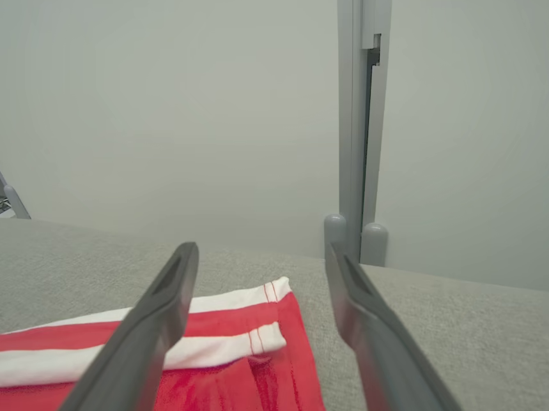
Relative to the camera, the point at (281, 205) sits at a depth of 58 centimetres.
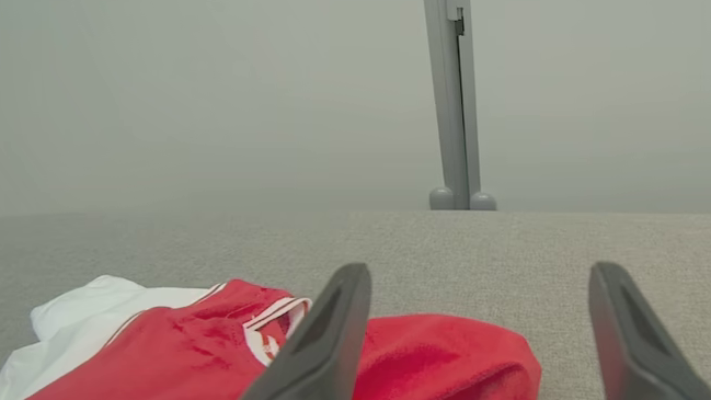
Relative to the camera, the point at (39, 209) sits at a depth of 113 centimetres.
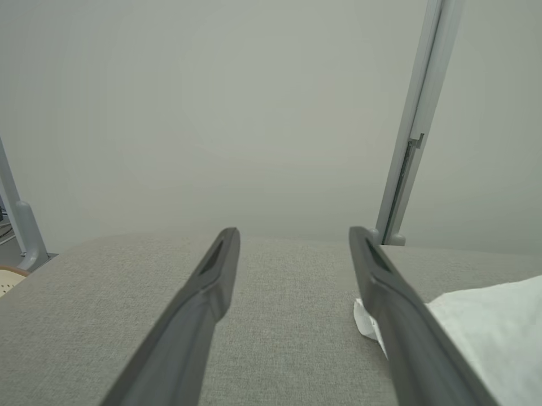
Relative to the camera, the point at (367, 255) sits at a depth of 8 centimetres.
